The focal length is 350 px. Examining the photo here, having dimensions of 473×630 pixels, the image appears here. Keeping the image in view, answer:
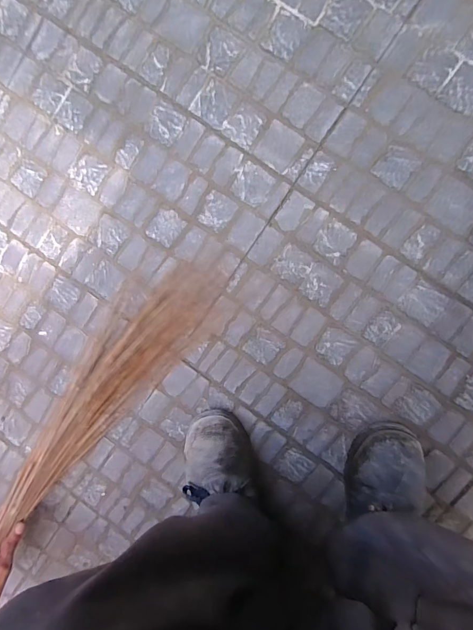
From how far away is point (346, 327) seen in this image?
0.511 m

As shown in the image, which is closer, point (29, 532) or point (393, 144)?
point (393, 144)

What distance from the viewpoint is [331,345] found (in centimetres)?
51.4

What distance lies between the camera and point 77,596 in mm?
175

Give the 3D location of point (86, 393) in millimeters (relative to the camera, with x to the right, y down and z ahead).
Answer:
(-230, 122, 527)

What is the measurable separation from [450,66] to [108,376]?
62.2 centimetres

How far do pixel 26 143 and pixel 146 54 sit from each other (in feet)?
0.741

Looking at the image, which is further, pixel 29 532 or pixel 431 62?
pixel 29 532

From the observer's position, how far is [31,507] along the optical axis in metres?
0.515

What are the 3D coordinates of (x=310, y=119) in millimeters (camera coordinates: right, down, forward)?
(100, -262, 510)

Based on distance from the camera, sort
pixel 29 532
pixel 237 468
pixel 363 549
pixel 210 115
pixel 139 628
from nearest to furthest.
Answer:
pixel 139 628, pixel 363 549, pixel 237 468, pixel 210 115, pixel 29 532

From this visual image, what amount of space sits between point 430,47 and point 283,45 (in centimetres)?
18.4

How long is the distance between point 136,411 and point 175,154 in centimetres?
39.6

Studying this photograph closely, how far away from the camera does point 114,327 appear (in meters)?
0.546

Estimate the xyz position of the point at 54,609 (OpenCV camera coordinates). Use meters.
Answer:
(-0.094, 0.153, 0.168)

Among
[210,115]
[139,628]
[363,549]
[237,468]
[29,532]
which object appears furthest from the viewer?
[29,532]

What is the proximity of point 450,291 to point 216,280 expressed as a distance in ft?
1.056

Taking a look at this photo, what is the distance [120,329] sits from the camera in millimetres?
542

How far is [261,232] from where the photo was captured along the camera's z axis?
525 mm

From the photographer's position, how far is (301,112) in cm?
51.0

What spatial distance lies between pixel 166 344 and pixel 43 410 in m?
0.251

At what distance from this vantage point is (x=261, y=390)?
529 millimetres

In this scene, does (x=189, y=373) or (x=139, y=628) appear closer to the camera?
(x=139, y=628)
